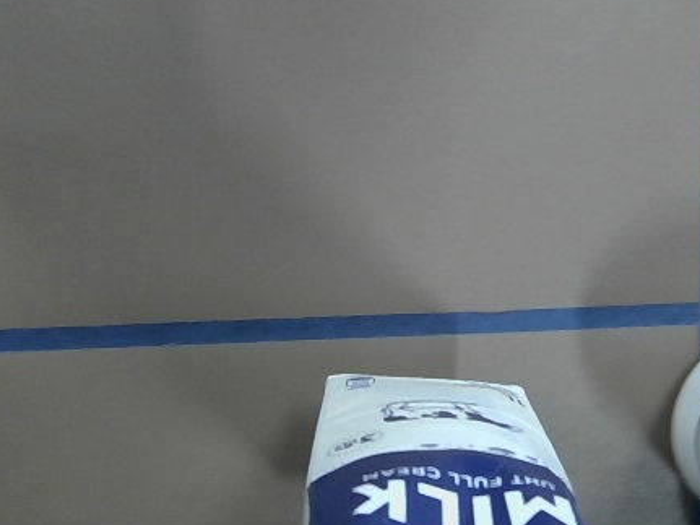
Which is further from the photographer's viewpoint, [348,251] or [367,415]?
[348,251]

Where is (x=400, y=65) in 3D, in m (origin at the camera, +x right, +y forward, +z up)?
(0.021, 0.312, 0.080)

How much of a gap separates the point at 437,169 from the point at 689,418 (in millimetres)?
147

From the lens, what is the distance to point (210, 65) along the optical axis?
312mm

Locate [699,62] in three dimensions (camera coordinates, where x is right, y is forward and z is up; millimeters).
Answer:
(146, 313, 84)

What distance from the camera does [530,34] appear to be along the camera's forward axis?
1.024ft

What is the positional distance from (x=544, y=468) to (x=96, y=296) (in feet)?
0.670

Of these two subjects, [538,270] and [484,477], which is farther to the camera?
[538,270]

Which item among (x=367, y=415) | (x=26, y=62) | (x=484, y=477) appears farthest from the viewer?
(x=26, y=62)

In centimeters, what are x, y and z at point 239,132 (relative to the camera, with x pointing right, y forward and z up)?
(-4.4, 31.3, 5.2)

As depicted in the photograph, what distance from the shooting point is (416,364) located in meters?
0.320

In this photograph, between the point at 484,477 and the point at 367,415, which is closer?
the point at 484,477

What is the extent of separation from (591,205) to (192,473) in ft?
0.671

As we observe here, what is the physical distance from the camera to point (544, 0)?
31.1 cm

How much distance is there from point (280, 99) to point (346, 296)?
0.277ft

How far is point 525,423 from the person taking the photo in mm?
218

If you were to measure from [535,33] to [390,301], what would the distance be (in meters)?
0.125

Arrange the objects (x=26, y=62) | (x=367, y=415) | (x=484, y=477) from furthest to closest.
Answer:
(x=26, y=62), (x=367, y=415), (x=484, y=477)

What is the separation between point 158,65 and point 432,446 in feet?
0.650

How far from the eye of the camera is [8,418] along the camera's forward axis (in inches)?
12.61

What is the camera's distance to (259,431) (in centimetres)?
32.1

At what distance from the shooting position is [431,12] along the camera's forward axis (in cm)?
31.1

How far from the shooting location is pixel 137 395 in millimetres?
320
